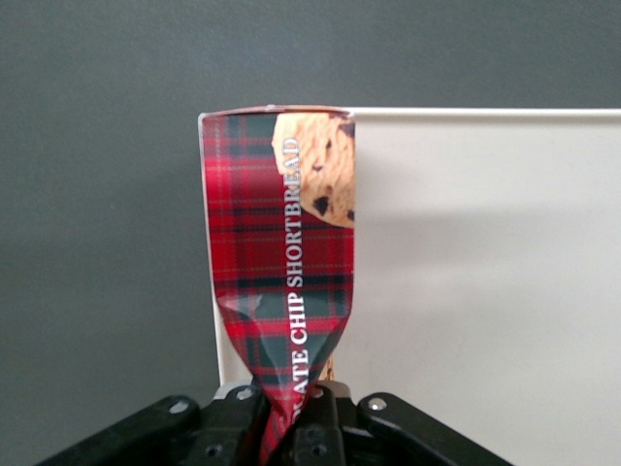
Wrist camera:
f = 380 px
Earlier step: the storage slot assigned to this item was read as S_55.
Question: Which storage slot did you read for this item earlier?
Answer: The storage slot was S_55.

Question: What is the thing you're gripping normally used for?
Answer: It's a snack package, used to hold shortbread to be eaten.

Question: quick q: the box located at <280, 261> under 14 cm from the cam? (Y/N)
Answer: Y

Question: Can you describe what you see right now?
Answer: Black gripper jaws are pinching a red tartan chocolate chip shortbread package, with a white bin or box-like object behind it on a dark grey surface.

